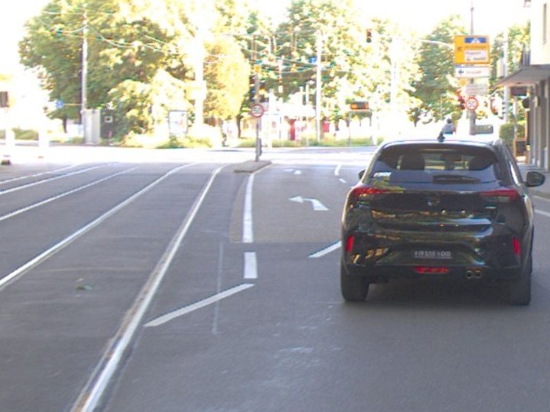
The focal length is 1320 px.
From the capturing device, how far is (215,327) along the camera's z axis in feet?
34.8

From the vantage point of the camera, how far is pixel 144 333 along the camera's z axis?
1027 centimetres

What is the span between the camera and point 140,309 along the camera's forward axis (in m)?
11.7

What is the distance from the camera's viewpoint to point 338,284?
1325cm

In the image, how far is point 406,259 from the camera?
1085 cm

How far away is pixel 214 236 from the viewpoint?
18967mm

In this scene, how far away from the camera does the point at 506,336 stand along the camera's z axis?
9834mm

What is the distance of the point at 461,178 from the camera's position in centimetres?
1086

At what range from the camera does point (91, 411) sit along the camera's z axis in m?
7.64
